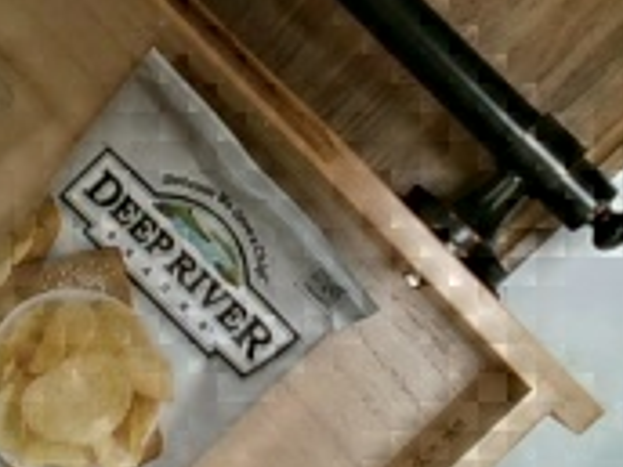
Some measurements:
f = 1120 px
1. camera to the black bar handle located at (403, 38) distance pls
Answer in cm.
Estimated at 39.1 cm.
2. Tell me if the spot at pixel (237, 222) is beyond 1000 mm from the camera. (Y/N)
N
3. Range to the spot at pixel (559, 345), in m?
The depth is 0.460 m.
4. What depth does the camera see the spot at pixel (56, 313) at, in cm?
Roughly 41.0 cm.
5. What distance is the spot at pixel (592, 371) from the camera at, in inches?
The depth is 18.1 in.
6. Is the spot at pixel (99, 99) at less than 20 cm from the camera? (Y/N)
N
